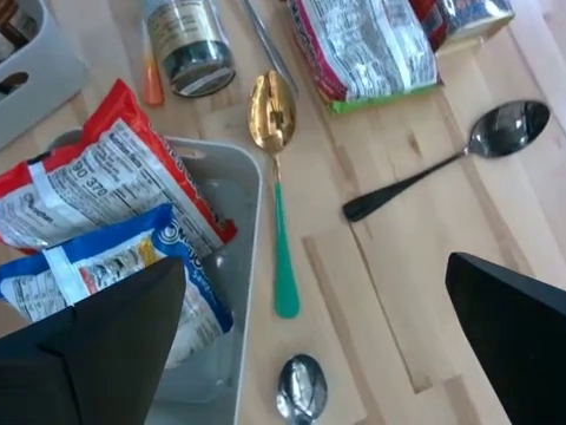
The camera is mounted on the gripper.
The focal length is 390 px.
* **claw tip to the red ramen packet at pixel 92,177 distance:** 165mm
